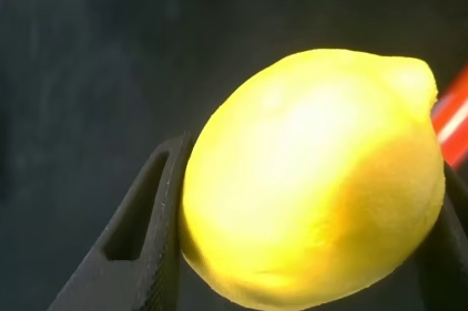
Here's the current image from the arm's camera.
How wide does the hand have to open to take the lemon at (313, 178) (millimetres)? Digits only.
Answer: 63
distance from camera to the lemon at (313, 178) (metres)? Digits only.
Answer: 0.071
